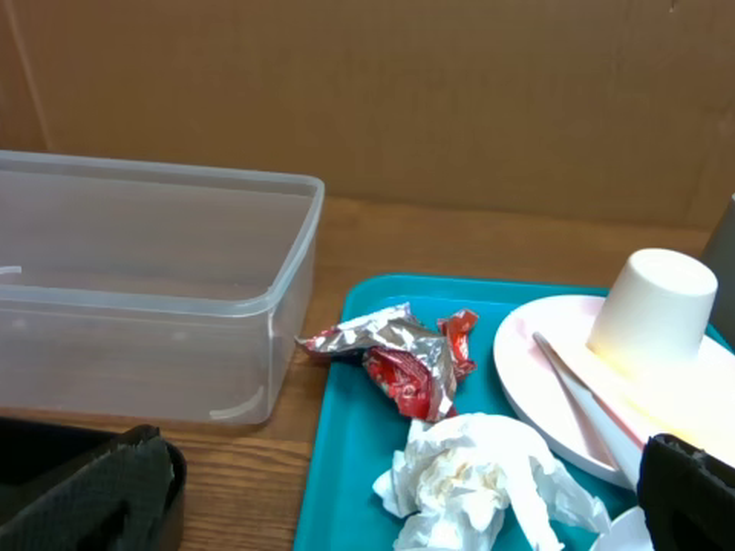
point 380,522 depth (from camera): 25 cm
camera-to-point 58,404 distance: 31 cm
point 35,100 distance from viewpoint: 61 cm
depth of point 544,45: 51 cm
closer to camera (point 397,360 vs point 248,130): point 397,360
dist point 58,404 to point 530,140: 51 cm
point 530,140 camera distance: 56 cm
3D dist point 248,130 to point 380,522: 47 cm
